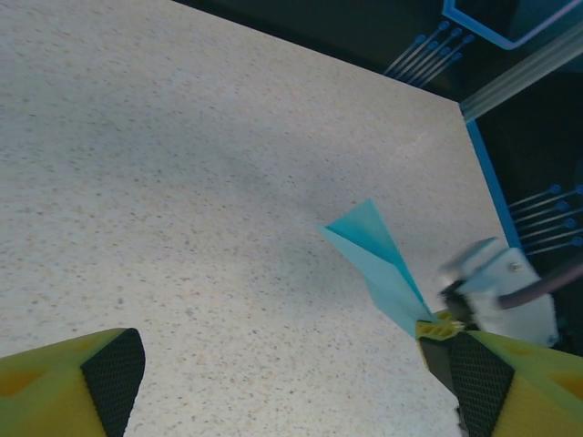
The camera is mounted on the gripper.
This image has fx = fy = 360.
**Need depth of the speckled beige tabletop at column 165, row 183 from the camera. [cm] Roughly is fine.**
Estimated at 38cm.

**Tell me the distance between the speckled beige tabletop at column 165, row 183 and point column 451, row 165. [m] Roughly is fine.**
Straight line: 0.56m.

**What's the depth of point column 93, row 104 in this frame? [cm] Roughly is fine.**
Approximately 37cm.

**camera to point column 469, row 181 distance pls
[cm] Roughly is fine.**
I'd estimate 72cm.

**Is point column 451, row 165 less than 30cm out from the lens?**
No

